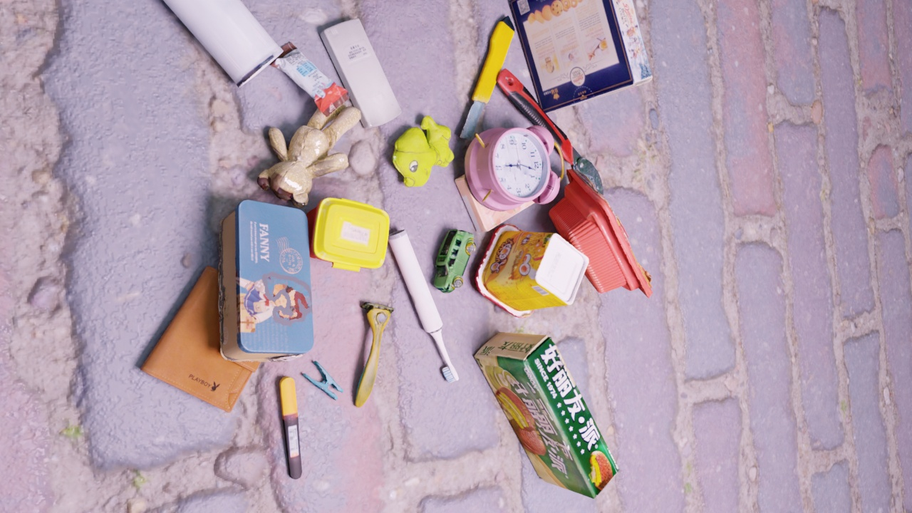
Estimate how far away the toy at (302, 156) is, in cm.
78.5
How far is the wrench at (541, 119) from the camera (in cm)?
101.2
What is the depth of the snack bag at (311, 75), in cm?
78.5
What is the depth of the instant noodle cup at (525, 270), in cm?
91.6
